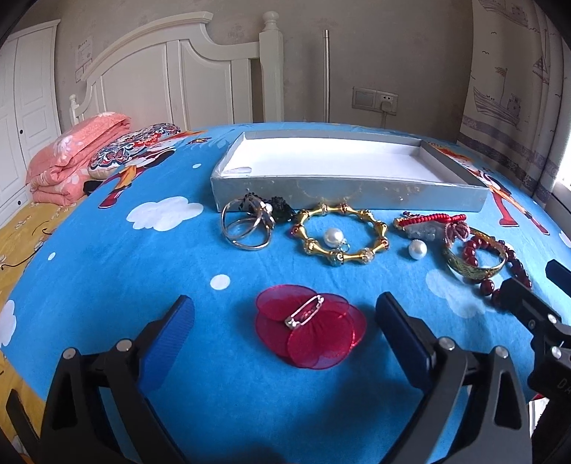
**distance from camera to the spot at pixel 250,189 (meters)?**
~0.180 meters

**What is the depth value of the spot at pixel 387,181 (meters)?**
~0.175 meters

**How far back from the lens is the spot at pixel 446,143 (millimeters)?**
~492 millimeters

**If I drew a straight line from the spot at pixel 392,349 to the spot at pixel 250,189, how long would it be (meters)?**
~0.151 meters

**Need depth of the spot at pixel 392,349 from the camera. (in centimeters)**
~8.7 centimeters

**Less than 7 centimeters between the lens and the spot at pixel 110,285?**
no

